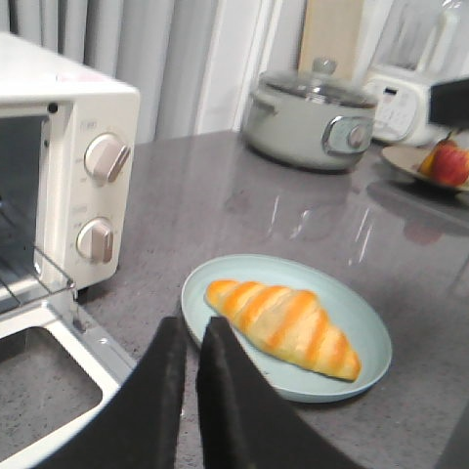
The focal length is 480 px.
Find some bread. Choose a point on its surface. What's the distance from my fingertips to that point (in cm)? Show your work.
Where the fingertips would meet: pixel (194, 351), depth: about 11.6 cm
Bread: pixel (285, 321), depth: about 42.8 cm
Ahead = object depth - fingertip depth = 42.8 - 11.6 = 31.2 cm
Right of the fingertips: about 8.0 cm
Down from the fingertips: about 6.2 cm
Total distance = sqrt(ahead^2 + right^2 + down^2) = sqrt(31.2^2 + 8.0^2 + 6.2^2) = 32.8 cm
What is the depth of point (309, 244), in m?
0.650
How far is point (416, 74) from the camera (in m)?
1.221
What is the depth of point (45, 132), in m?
0.355
